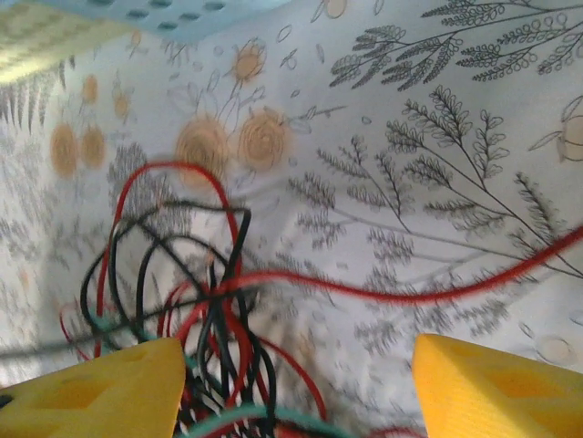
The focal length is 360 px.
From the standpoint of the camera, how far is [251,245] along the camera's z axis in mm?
177

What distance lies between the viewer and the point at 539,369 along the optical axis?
2.76 inches

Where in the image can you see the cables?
(196, 292)

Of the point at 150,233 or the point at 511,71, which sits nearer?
the point at 511,71

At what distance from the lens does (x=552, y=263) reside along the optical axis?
0.112 meters

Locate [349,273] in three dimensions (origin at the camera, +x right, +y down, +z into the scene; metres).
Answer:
(0.023, 0.023, 0.150)

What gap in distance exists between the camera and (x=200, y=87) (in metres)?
0.186

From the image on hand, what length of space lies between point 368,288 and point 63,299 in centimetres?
26.3

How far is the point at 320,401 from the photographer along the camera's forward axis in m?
0.159

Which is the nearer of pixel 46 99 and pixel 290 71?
pixel 290 71

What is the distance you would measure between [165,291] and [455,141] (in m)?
0.178

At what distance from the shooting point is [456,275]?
5.04 inches

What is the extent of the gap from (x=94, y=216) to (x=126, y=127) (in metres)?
0.073

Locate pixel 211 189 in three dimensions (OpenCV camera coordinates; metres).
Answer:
(-0.044, -0.016, 0.188)

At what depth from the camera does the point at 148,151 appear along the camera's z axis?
214mm

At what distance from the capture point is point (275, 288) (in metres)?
0.172

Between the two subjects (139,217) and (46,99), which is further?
(46,99)

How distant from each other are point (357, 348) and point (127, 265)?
0.163m
